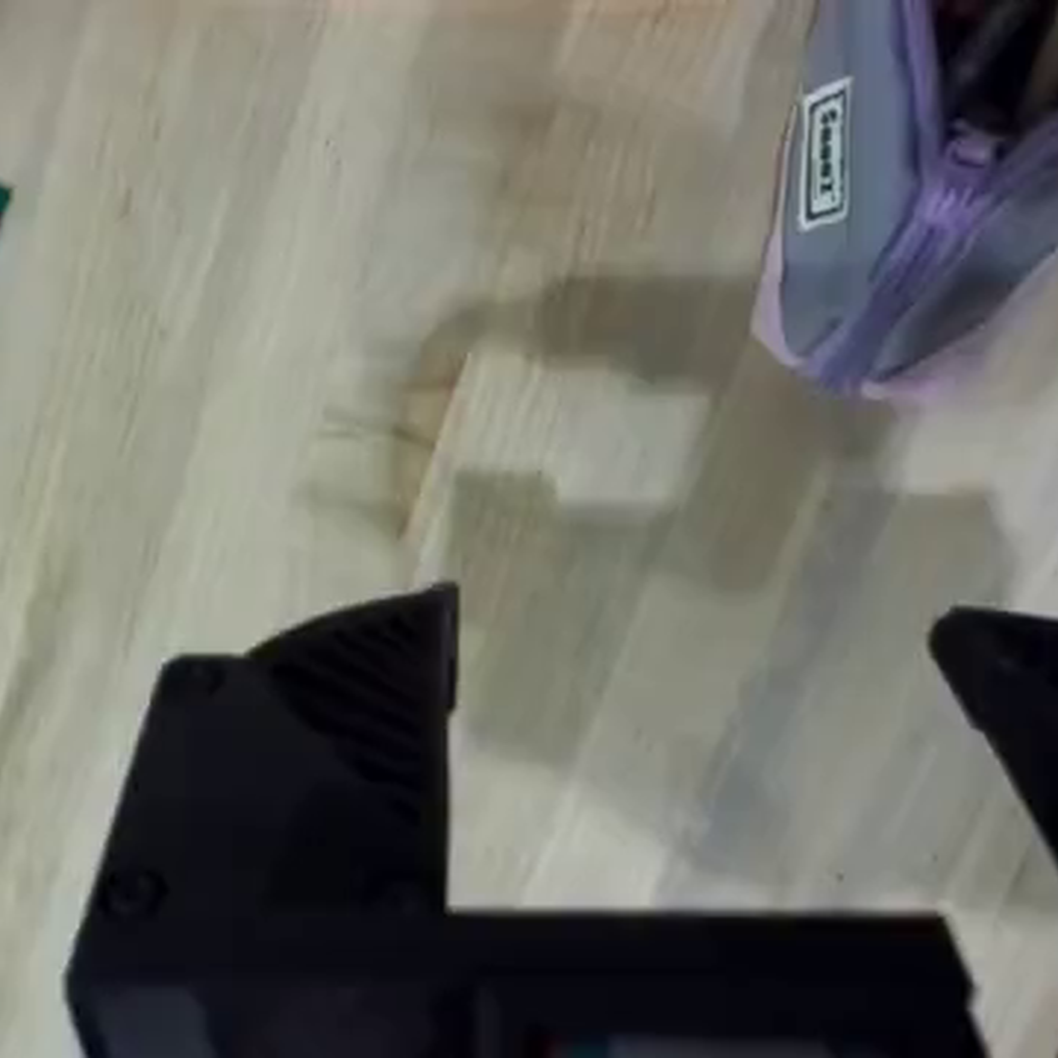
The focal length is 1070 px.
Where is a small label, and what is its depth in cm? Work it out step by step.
Location: (830, 104)
Endpoints: (822, 225), (826, 87)
Span in the image = √((826 - 822)² + (225 - 87)²) = 138 px
Real span ≈ 4.3 cm
Depth = focal length × real span / span in the image = 1070 × 4.3 / 138 = 33.3 cm
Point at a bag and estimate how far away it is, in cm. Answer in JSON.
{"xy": [947, 121], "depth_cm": 27.9}
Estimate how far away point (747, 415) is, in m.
0.379
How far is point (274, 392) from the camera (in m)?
0.413
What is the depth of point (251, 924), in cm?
11.4
